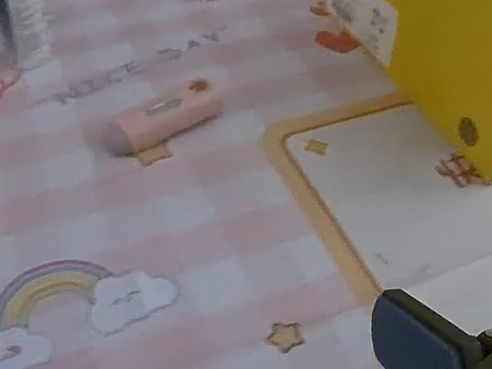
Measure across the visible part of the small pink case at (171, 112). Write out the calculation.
Physical size ≈ 7.4 cm
Edge pixels: (105, 144), (218, 91)
Apparent size = sqrt((218 - 105)^2 + (144 - 91)^2) = 125 px
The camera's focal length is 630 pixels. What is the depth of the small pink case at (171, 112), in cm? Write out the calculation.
Depth = focal length * physical size / apparent size = 630 * 7.4 / 125 = 37.3 cm
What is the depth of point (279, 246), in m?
0.31
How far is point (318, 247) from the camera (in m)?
0.31
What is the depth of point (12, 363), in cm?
26.1
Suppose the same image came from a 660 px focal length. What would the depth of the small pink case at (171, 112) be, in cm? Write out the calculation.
Depth = focal length * physical size / apparent size = 660 * 7.4 / 125 = 39.1 cm
